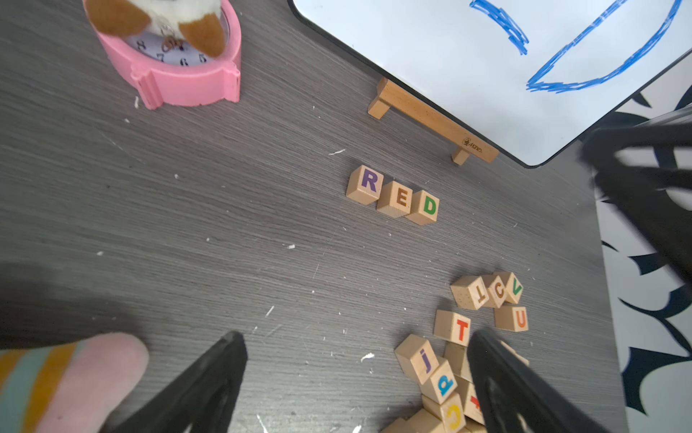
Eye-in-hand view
### the depth at point (270, 356), in meters?
0.214 m

### Quick one: depth of point (155, 208), in meters?
0.199 m

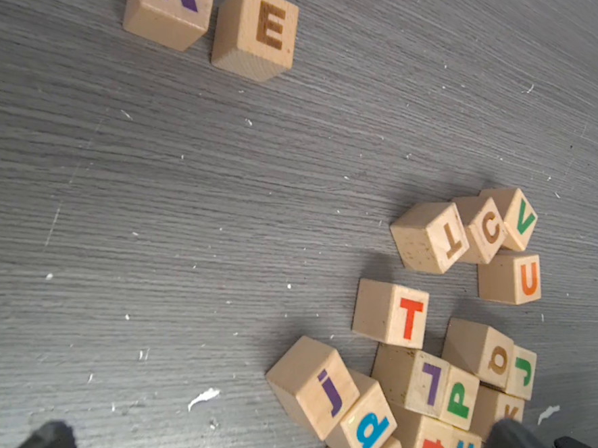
### the depth at point (448, 55), in meters?
0.323 m

### Quick one: depth of point (321, 203), in meters?
0.258 m

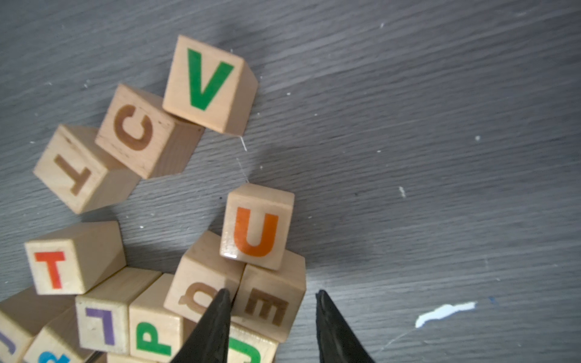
### the depth at point (514, 240), in meters?
0.104 m

### Quick one: depth of point (148, 227), in meters?
0.128 m

